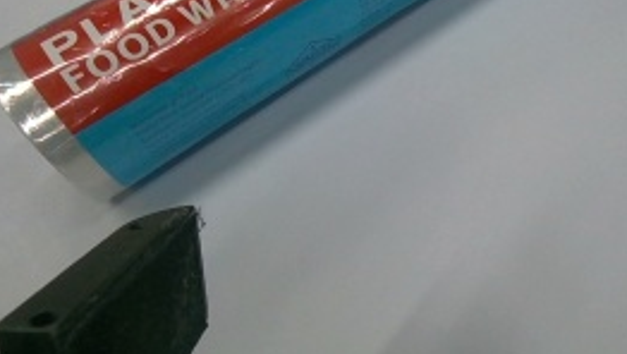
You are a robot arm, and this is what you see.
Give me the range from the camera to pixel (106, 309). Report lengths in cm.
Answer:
7
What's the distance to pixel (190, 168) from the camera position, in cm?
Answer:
21
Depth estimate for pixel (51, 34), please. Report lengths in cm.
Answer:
19
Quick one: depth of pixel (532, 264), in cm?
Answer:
15
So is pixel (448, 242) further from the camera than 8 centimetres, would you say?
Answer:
yes
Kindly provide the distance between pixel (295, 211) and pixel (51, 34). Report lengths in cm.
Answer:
10
